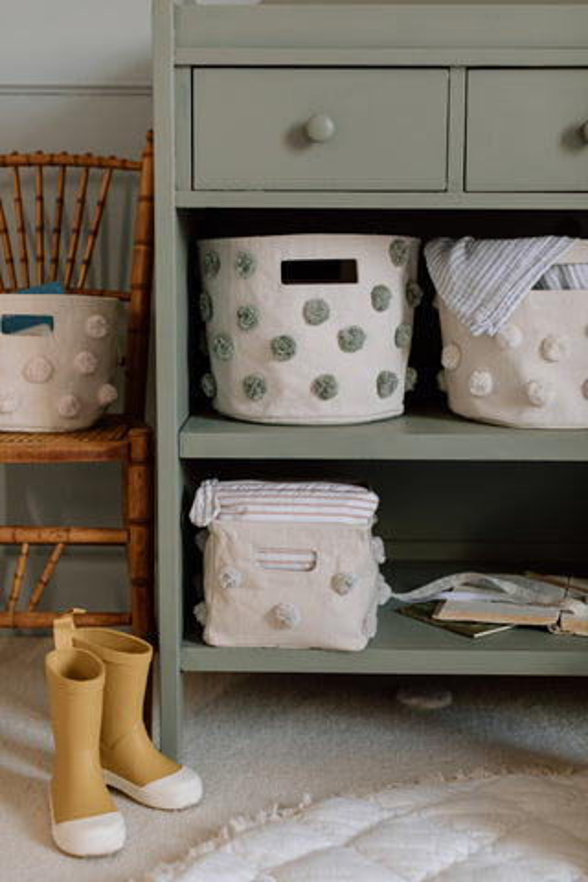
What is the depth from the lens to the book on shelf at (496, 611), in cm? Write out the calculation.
Edges: (434, 609), (558, 616)
Physical span parallel to the image plane: about 18.5 cm
Span in the image = sqrt((558 - 434)^2 + (616 - 609)^2) = 124 px
Focal length: about 970 px
Distance from the camera = focal length * physical span / span in the image = 970 * 18.5 / 124 = 144.7 cm
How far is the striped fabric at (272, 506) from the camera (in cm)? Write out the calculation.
Edges: (192, 503), (378, 503)
Physical span parallel to the image plane: about 25.3 cm
Span in the image = 378 - 192 = 186 px
Distance from the camera = focal length * physical span / span in the image = 970 * 25.3 / 186 = 131.9 cm
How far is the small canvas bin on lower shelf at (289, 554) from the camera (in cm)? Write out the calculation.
Edges: (203, 559), (384, 559)
Physical span parallel to the image plane: about 24.5 cm
Span in the image = 384 - 203 = 181 px
Distance from the camera = focal length * physical span / span in the image = 970 * 24.5 / 181 = 131.3 cm
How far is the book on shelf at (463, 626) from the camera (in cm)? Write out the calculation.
Edges: (397, 609), (512, 628)
Physical span parallel to the image plane: about 17.3 cm
Span in the image = sqrt((512 - 397)^2 + (628 - 609)^2) = 117 px
Distance from the camera = focal length * physical span / span in the image = 970 * 17.3 / 117 = 143.4 cm
